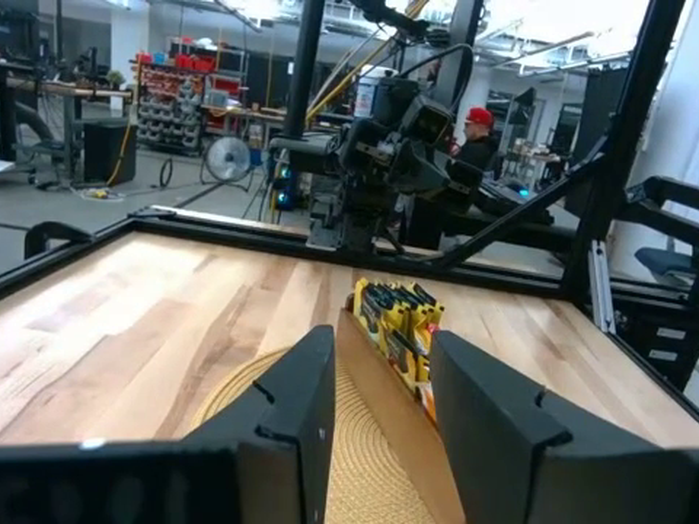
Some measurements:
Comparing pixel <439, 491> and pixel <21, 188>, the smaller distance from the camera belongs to pixel <439, 491>.
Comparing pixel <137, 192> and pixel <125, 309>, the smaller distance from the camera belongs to pixel <125, 309>.
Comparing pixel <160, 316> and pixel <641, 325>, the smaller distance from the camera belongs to pixel <160, 316>.
